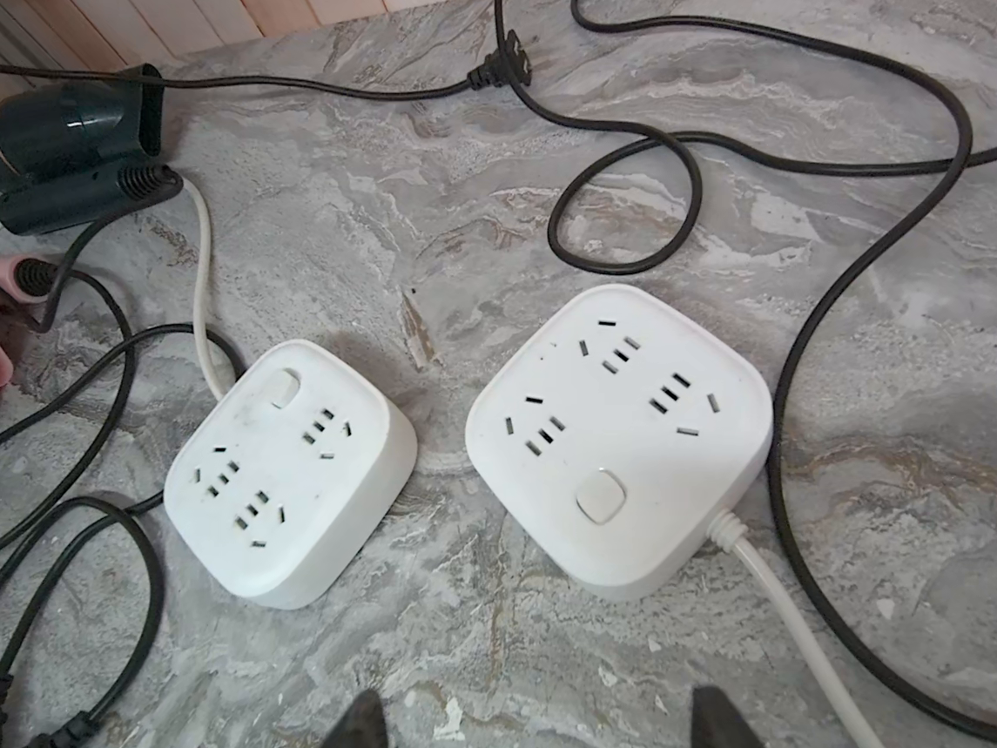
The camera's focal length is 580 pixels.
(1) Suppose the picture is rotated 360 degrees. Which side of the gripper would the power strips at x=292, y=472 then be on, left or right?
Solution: left
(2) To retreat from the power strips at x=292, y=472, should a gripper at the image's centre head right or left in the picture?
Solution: right
